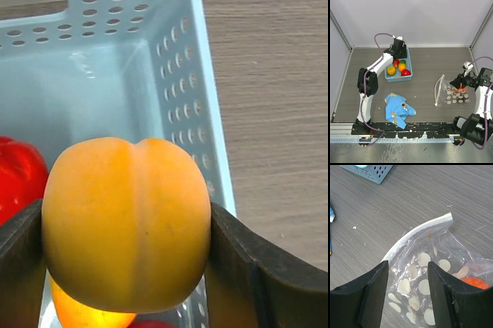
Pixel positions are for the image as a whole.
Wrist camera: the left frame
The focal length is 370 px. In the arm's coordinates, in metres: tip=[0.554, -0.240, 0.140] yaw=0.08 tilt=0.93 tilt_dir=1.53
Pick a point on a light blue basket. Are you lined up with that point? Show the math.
Light blue basket: at (111, 65)
Where the gripper would land if lowered vertically: (122, 209)
Gap right in the image ≈ 0.006 m (measured in the arm's xy plane; from this camera angle, the point appears left of the landing spot)
Gap up in the image ≈ 0.092 m
Image right, in the arm's axes = (cos(yaw), sin(yaw)) = (cos(0.08), sin(0.08)) = (0.997, 0.080)
Image up, in the arm's axes = (-sin(yaw), cos(yaw)) = (-0.080, 0.997)
Move = gap right · image right + gap up · image up = 0.006 · (0.997, 0.080) + 0.092 · (-0.080, 0.997) = (-0.001, 0.092) m
Target = tip + move = (0.554, -0.240) + (-0.001, 0.092) = (0.553, -0.148) m
Length of the move = √((-0.001)² + 0.092²) = 0.092 m
Lined up (within 0.02 m)? 0.092 ≥ 0.02, so no
